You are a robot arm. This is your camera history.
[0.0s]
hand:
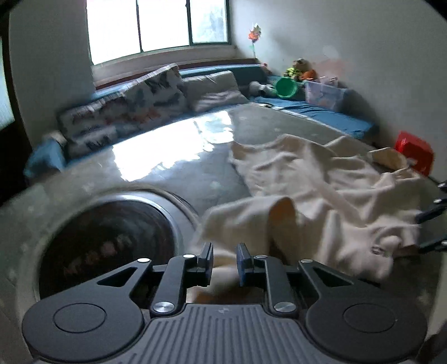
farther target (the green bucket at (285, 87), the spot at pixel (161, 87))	green bucket at (285, 87)
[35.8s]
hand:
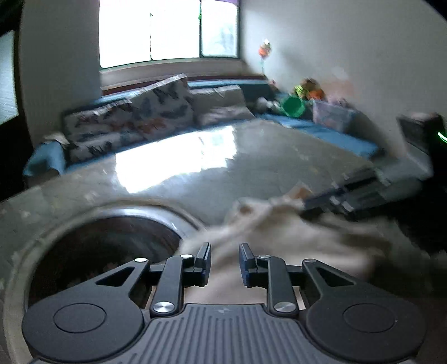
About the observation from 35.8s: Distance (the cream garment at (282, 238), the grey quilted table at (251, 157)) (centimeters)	25.7
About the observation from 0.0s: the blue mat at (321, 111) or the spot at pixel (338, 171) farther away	blue mat at (321, 111)
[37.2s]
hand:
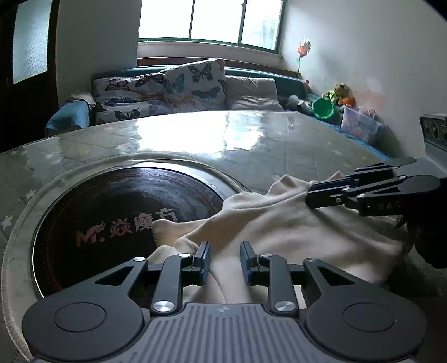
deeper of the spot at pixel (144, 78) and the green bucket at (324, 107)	green bucket at (324, 107)
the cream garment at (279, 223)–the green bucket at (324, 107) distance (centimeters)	220.8
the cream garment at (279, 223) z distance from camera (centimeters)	19.6
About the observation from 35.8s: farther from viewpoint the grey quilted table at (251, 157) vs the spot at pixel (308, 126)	spot at pixel (308, 126)
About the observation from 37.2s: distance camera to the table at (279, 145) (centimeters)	40.0
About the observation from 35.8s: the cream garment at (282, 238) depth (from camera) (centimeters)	21.3
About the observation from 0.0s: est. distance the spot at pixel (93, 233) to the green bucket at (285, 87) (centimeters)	225.7
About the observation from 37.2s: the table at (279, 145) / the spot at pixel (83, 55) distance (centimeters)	190.9
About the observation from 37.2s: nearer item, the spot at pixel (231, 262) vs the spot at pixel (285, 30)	spot at pixel (231, 262)
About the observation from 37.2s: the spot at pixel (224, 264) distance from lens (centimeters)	15.9
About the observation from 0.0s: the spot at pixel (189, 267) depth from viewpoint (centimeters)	10.0
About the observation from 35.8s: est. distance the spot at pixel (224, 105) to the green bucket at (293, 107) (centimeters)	75.8
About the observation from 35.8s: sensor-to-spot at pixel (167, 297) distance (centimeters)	6.8
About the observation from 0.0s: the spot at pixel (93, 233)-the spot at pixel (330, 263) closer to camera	spot at pixel (330, 263)
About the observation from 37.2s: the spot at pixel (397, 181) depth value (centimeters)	14.8
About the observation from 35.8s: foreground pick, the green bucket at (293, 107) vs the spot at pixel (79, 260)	spot at pixel (79, 260)
